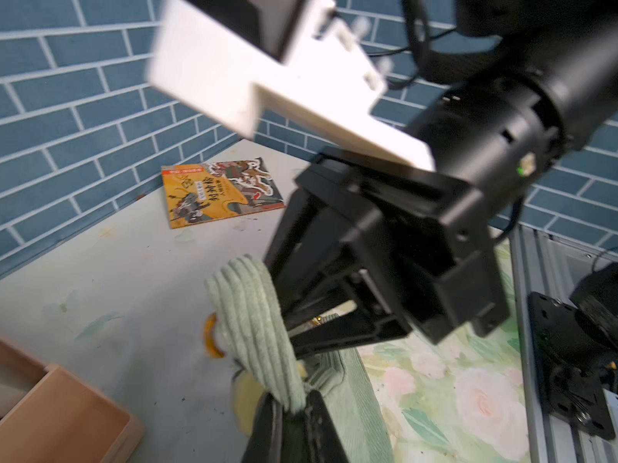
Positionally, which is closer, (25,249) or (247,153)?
(25,249)

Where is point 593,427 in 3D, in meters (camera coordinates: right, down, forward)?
(0.337, 0.217, 0.314)

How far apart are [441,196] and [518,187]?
5.2 centimetres

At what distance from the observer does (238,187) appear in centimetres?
56.1

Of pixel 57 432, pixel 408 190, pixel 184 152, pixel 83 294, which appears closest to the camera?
pixel 408 190

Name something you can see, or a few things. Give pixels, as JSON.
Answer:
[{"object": "small gold fitting", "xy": [319, 319]}, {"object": "orange ring", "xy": [210, 337]}]

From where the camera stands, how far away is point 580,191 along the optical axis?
536 millimetres

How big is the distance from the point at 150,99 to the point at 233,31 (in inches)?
21.99

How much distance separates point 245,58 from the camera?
69 mm

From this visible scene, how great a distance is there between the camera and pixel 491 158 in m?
0.101

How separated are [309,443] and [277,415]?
0.044 ft

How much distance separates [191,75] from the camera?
65 mm

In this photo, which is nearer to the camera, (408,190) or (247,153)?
(408,190)

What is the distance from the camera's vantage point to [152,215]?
0.481 metres

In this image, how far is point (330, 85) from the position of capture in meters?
0.094

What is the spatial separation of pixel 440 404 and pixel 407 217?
0.332 meters

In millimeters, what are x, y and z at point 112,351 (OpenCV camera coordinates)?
(-244, 139, 299)

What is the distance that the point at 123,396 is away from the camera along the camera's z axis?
0.269 m
